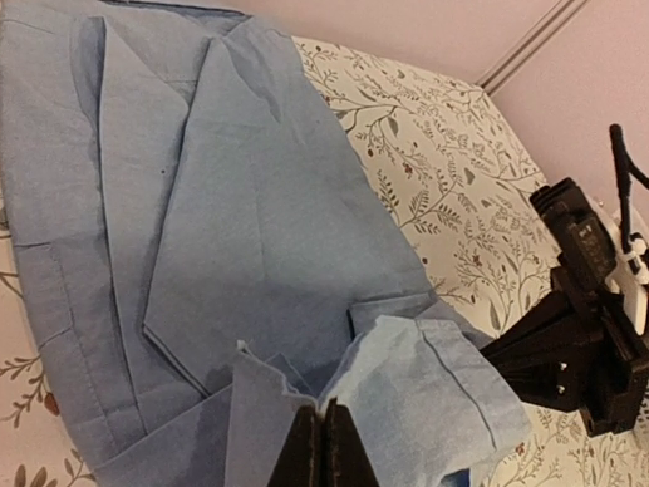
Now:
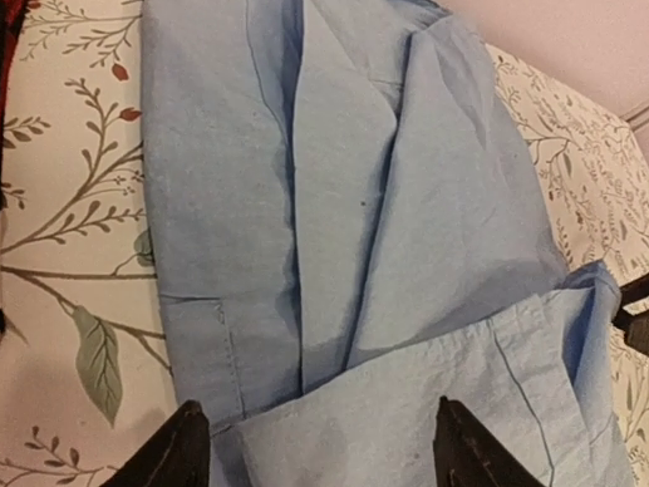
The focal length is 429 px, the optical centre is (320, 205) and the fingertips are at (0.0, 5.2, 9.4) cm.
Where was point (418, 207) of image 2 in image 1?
[208, 168]
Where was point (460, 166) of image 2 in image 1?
[249, 134]
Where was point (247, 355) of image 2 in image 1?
[73, 280]
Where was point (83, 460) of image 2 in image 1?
out of view
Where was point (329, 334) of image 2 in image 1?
[134, 262]
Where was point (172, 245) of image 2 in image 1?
[18, 212]
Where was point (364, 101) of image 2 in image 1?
[159, 97]
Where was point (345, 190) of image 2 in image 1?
[146, 162]
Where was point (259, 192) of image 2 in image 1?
[76, 170]
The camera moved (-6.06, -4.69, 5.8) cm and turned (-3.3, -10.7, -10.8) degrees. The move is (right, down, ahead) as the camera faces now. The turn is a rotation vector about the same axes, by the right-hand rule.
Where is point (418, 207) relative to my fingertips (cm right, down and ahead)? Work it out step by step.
Same point in image 1: (208, 168)
Lens distortion: small
Corrected for the turn = (208, 168) rotated by (3.3, 10.7, 10.8) degrees = (300, 132)
Disparity in x = 300 - 418 = -118 px
Pixels from centre = 300 - 320 = -20 px
Depth = (focal length * move right - pixels from centre * move ahead) / disparity = (429 * (-6.06) - (-20) * 5.8) / (-118) = (-2599.74 - (-116)) / (-118) = -2483.74 / (-118) = 21.0 cm
Right of the camera = (x - centre x) * depth / focal length = (418 - 320) * 21.0 / 429 = 4.8 cm
Down from the camera = (y - centre y) * depth / focal length = (207 - 205) * 21.0 / 429 = 0.1 cm
Offset = (right, down, depth) - fingertips = (4.8, 0.1, 21.0) - (0.0, 5.2, 9.4) = (4.8, -5.1, 11.6) cm
Is that point where the fingertips would close? no
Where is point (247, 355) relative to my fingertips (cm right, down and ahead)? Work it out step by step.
Same point in image 1: (73, 280)
Lens distortion: large, but it mostly cancels out here
Corrected for the turn = (73, 280) rotated by (3.3, 10.7, 10.8) degrees = (165, 214)
Disparity in y = 214 - 355 = -141 px
Pixels from centre = 214 - 205 = 9 px
Depth = (focal length * move down - pixels from centre * move ahead) / disparity = (429 * (-4.69) - 9 * 5.8) / (-141) = (-2012.01 - 52.2) / (-141) = -2064.21 / (-141) = 14.6 cm
Right of the camera: about -2.6 cm
Down from the camera: about 5.4 cm
Offset = (right, down, depth) - fingertips = (-2.6, 5.4, 14.6) - (0.0, 5.2, 9.4) = (-2.6, 0.2, 5.2) cm
Is that point where the fingertips would close? no
